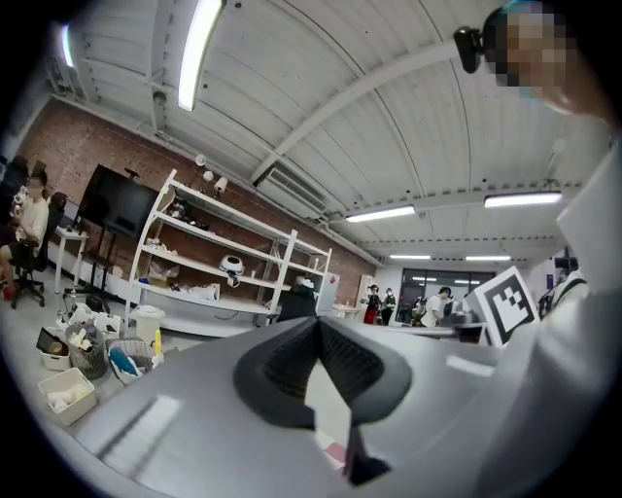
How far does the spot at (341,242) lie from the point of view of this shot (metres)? 4.12 m from the camera.
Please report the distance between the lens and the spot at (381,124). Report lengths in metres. Approximately 1.20 m.
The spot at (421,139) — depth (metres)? I'd estimate 1.17 m.
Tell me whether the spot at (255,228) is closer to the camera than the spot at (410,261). Yep
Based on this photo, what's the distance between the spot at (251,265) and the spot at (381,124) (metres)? I get 2.83 m.
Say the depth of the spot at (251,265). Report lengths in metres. The depth is 2.57 m.
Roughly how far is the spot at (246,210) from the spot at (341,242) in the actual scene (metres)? It comes to 2.65 m.
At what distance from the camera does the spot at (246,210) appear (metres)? 2.52 m or so.
